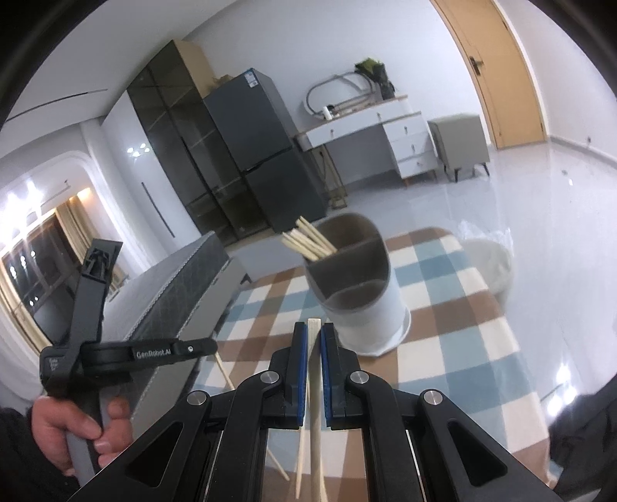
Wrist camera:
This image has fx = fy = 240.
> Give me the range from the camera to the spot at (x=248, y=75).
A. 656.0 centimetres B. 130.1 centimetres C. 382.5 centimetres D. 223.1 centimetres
B. 130.1 centimetres
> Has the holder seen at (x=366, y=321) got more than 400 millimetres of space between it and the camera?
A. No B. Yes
A. No
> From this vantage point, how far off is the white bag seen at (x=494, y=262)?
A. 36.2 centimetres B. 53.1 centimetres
B. 53.1 centimetres
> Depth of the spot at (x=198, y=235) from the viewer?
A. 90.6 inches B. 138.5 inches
A. 90.6 inches
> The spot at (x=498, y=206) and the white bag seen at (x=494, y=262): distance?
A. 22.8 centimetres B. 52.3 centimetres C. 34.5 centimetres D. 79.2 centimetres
D. 79.2 centimetres
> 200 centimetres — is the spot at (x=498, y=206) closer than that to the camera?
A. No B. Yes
B. Yes
